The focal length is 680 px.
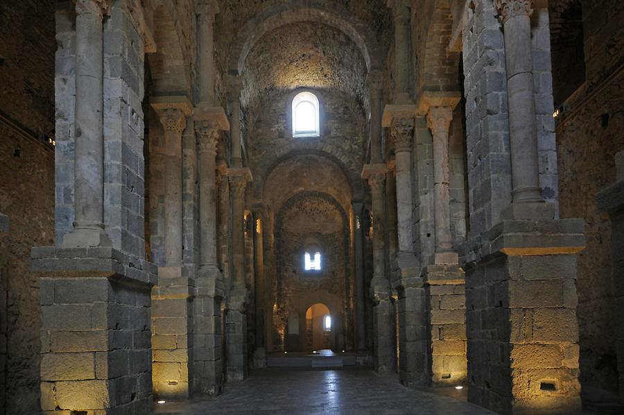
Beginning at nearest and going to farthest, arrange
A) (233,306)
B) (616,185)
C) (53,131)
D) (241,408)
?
(616,185)
(241,408)
(53,131)
(233,306)

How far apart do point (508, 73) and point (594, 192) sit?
549 centimetres

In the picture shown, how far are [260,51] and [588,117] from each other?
37.6 ft

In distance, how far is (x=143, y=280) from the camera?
8578 mm

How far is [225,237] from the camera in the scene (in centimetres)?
1858

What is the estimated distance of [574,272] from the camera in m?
7.61

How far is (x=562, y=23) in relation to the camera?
1455cm

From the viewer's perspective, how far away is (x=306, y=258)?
110 ft

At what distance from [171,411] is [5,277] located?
398cm

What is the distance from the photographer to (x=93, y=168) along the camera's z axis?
8.02 meters

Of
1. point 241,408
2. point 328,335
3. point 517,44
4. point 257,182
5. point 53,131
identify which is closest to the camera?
point 517,44

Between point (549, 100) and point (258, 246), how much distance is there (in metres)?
18.4

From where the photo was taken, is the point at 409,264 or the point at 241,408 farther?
the point at 409,264

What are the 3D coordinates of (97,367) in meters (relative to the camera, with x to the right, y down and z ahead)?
(-2.35, 1.75, 7.43)

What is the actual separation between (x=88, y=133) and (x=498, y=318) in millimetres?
5339

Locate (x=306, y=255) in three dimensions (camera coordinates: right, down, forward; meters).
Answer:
(-0.29, 2.38, 33.50)

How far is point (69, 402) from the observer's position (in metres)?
7.38

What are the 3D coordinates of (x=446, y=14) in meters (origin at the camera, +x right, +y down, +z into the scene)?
(2.40, -3.44, 12.08)

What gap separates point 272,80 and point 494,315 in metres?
17.3

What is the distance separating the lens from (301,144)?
984 inches

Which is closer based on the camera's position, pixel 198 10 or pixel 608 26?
pixel 608 26

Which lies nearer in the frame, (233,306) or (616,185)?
(616,185)

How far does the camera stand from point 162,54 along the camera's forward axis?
1266cm
